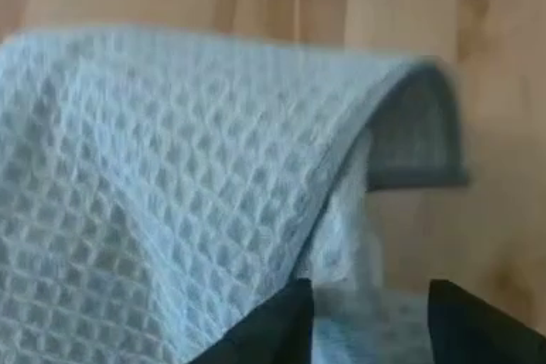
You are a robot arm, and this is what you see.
How far do I need to slide sideways to line up with the light blue waffle towel at (133, 179)? [cm] Digits only. Positive means right.
-6.6
Along the gripper's axis, how far is the light blue waffle towel at (133, 179) ahead of the jaws? [cm] Digits only.
2.8
How big a vertical shift, in the gripper's own frame, aims the gripper at the light blue waffle towel at (133, 179)? [cm] Digits only. Positive means up.
2.4
